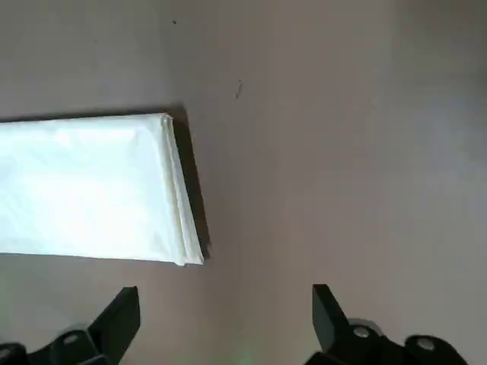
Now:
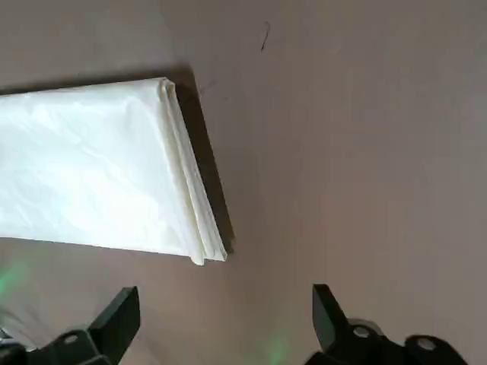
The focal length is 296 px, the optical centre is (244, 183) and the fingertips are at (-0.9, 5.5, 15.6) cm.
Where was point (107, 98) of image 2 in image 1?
[118, 127]
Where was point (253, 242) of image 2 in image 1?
[227, 247]
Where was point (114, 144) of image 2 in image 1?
[118, 164]
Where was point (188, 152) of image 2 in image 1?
[179, 172]
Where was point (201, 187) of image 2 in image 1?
[187, 202]
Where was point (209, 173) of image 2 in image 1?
[193, 190]
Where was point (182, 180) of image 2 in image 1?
[173, 195]
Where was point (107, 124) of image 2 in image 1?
[114, 148]
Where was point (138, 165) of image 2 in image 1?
[137, 183]
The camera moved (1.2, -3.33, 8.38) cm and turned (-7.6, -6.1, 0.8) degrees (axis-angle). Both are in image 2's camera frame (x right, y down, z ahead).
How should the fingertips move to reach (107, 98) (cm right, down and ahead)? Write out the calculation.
In image 1: (118, 127)
Lens distortion: small
Corrected for the turn = (118, 127) rotated by (7.6, 6.1, -0.8) degrees = (149, 90)
Parallax in x = 149 - 107 = 42 px
Pixels from centre = 149 - 244 = -95 px
Depth = (focal length × move right - pixels from centre × move ahead) / parallax = (296 × 1.2 - (-95) × 8.38) / 42 = (355.2 - (-796.1)) / 42 = 1151.3 / 42 = 27.4 cm
Right of the camera ≈ -12.8 cm
Down from the camera ≈ -8.0 cm
Offset = (right, down, depth) - fingertips = (-12.8, -8.0, 27.4) - (-0.9, 5.5, 15.6) = (-11.9, -13.5, 11.8) cm
Between the fingers? no
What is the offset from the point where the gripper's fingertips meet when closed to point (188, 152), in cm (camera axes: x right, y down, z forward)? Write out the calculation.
In image 1: (179, 172)
Lens distortion: small
Corrected for the turn = (179, 172) rotated by (7.6, 6.1, -0.8) degrees = (210, 133)
Parallax in x = 210 - 188 = 22 px
Pixels from centre = 210 - 244 = -34 px
Depth = (focal length × move right - pixels from centre × move ahead) / parallax = (296 × 1.2 - (-34) × 8.38) / 22 = (355.2 - (-284.92)) / 22 = 640.12 / 22 = 29.1 cm
Right of the camera = (x - centre x) × depth / focal length = (188 - 244) × 29.1 / 296 = -5.5 cm
Down from the camera = (y - centre y) × depth / focal length = (152 - 183) × 29.1 / 296 = -3.0 cm
Offset = (right, down, depth) - fingertips = (-5.5, -3.0, 29.1) - (-0.9, 5.5, 15.6) = (-4.6, -8.5, 13.5) cm
Between the fingers? no
